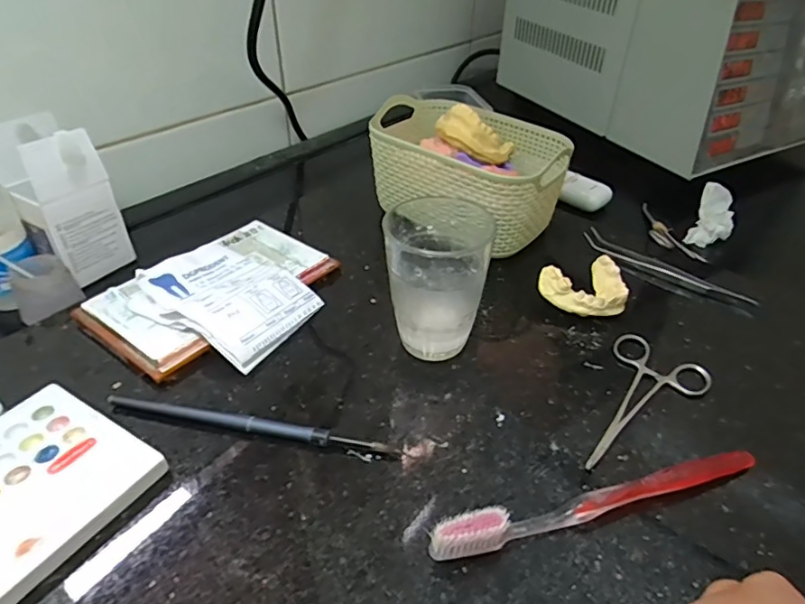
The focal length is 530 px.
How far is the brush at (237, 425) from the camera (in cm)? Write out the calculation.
Edge pixels: (108, 398), (403, 455)
Physical span across the view ≈ 16.9 cm
Apparent span = √((403 − 108)² + (455 − 398)²) = 300 px
Distance from the camera = focal length × physical span / apparent span = 530 × 16.9 / 300 = 29.9 cm
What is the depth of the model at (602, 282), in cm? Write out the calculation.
Edge pixels: (537, 288), (628, 288)
Physical span across the view ≈ 6.9 cm
Apparent span = 628 − 537 = 91 px
Distance from the camera = focal length × physical span / apparent span = 530 × 6.9 / 91 = 40.2 cm
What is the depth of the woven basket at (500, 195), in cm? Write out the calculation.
Edge pixels: (369, 132), (561, 193)
Physical span across the view ≈ 18.4 cm
Apparent span = √((561 − 369)² + (193 − 132)²) = 201 px
Distance from the camera = focal length × physical span / apparent span = 530 × 18.4 / 201 = 48.5 cm
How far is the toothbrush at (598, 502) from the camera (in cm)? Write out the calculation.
Edge pixels: (428, 544), (749, 469)
Physical span across the view ≈ 16.8 cm
Apparent span = √((749 − 428)² + (544 − 469)²) = 330 px
Distance from the camera = focal length × physical span / apparent span = 530 × 16.8 / 330 = 27.0 cm
